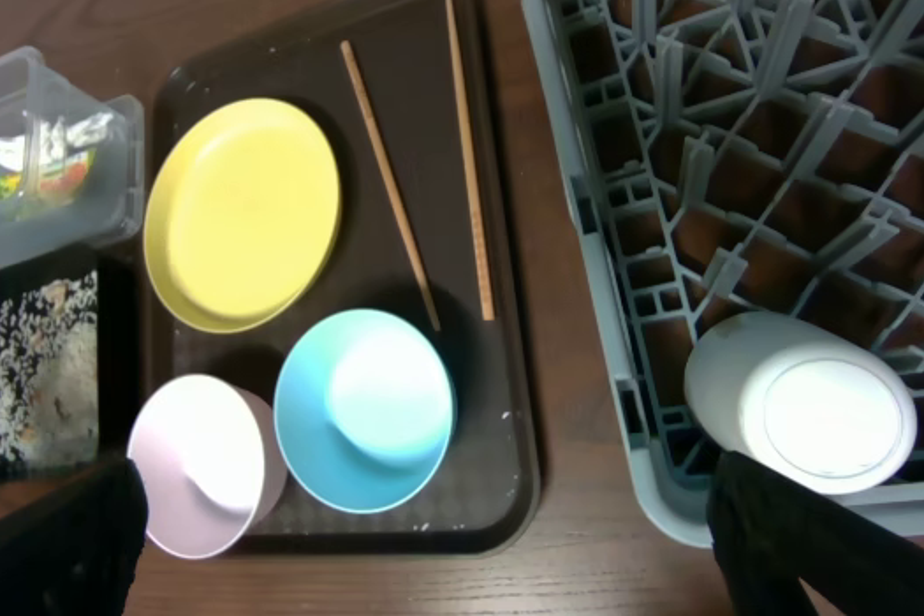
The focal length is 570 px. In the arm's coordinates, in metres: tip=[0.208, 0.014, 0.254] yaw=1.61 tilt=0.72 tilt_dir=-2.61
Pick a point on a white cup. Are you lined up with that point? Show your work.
White cup: pixel (801, 403)
Where the gripper would land if it went straight down: (589, 436)
Error right in the image ≈ 0.087 m
Error up in the image ≈ 0.019 m
Image right, in the arm's axes = (cos(yaw), sin(yaw)) = (cos(1.61), sin(1.61)) = (-0.039, 0.999)
Image up, in the arm's axes = (-sin(yaw), cos(yaw)) = (-0.999, -0.039)
Move = error right · image right + error up · image up = 0.087 · (-0.039, 0.999) + 0.019 · (-0.999, -0.039) = (-0.022, 0.086) m
Target = tip + move = (0.208, 0.014) + (-0.022, 0.086) = (0.186, 0.100) m
Length of the move = √((-0.022)² + 0.086²) = 0.089 m
Lined up (within 0.02 m)? 0.089 ≥ 0.02, so no
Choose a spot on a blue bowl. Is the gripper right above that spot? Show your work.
Blue bowl: pixel (363, 407)
Where the gripper would land if it went straight down: (589, 436)
Error right in the image ≈ -0.144 m
Error up in the image ≈ 0.017 m
Image right, in the arm's axes = (cos(yaw), sin(yaw)) = (cos(1.61), sin(1.61)) = (-0.039, 0.999)
Image up, in the arm's axes = (-sin(yaw), cos(yaw)) = (-0.999, -0.039)
Move = error right · image right + error up · image up = -0.144 · (-0.039, 0.999) + 0.017 · (-0.999, -0.039) = (-0.011, -0.145) m
Target = tip + move = (0.208, 0.014) + (-0.011, -0.145) = (0.197, -0.131) m
Length of the move = √((-0.011)² + (-0.145)²) = 0.145 m
Lined up (within 0.02 m)? 0.145 ≥ 0.02, so no
